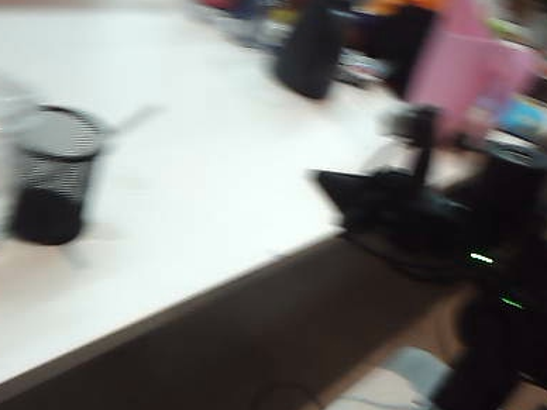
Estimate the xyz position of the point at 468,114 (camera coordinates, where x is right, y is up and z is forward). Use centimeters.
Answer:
(35.4, 16.3, 116.9)

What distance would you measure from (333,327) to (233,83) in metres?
0.98

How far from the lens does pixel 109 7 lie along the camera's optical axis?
116.5 centimetres

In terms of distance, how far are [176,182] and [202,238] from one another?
107 millimetres

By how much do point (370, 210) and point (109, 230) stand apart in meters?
0.27

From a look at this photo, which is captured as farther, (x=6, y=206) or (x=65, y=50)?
(x=65, y=50)

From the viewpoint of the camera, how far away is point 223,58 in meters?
1.17

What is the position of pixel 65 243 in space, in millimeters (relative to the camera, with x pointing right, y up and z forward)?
(-200, -37, 621)

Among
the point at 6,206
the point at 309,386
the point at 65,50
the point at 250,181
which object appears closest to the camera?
the point at 6,206

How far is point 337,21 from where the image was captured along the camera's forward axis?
1072 mm

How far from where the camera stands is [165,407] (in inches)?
56.06

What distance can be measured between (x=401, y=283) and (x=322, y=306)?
38.7 cm

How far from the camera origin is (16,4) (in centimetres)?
103.7

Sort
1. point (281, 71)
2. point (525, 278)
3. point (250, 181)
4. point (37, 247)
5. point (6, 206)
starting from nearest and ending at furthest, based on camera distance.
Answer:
point (525, 278), point (6, 206), point (37, 247), point (250, 181), point (281, 71)

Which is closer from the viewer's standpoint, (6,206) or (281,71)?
(6,206)

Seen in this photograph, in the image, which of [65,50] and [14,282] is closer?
[14,282]

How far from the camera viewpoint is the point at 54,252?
60.4 centimetres

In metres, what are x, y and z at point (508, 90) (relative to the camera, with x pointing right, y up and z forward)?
(0.416, 0.202, 1.146)

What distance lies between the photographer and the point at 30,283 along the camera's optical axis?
0.56 m

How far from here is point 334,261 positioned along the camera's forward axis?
2.15m

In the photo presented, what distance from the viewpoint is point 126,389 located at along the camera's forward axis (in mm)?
1428

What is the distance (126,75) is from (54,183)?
42.9 cm

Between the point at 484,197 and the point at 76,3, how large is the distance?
2.843 ft
